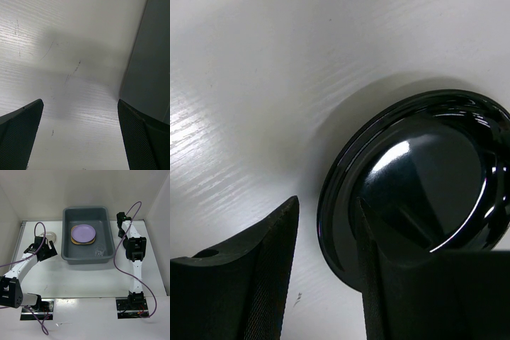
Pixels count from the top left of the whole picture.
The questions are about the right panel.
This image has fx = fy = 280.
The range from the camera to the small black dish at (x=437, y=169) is 18.5 cm.
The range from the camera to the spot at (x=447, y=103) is 16.3 cm.
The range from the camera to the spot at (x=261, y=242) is 8.5 cm.
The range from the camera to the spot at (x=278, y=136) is 15.2 cm.
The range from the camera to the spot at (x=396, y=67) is 15.6 cm.
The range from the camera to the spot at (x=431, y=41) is 15.6 cm.
